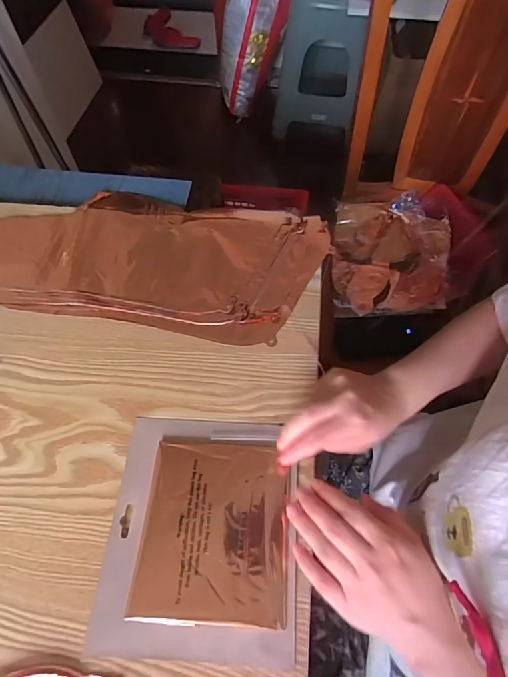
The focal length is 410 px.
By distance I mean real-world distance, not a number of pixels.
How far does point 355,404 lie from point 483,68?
0.821 m

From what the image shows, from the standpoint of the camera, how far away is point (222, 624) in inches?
13.22

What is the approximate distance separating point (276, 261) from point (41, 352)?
295 millimetres

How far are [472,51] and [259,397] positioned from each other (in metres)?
0.812

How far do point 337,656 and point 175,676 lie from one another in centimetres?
19.2

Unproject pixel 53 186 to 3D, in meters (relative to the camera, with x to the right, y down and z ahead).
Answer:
(-0.296, -0.225, 0.610)

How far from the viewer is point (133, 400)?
43.3 cm

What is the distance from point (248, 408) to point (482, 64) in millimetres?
838

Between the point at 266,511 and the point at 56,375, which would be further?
the point at 56,375

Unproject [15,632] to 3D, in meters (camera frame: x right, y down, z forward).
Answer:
(-0.196, 0.241, 0.340)

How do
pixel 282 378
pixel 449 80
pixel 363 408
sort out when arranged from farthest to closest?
pixel 449 80
pixel 282 378
pixel 363 408

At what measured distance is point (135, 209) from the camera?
1.929ft

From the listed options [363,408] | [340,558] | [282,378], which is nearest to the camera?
[340,558]

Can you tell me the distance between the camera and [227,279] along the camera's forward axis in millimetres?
502

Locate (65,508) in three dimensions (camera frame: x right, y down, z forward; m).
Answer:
(-0.175, 0.158, 0.384)

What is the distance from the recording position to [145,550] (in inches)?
14.07

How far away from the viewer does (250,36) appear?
1.872 metres

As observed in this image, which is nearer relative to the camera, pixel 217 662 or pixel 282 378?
pixel 217 662

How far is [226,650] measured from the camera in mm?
328

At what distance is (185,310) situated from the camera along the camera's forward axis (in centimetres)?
48.3

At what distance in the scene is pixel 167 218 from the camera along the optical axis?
570 mm

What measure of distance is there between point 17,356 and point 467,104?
3.104 ft

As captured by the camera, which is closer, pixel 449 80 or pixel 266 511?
pixel 266 511
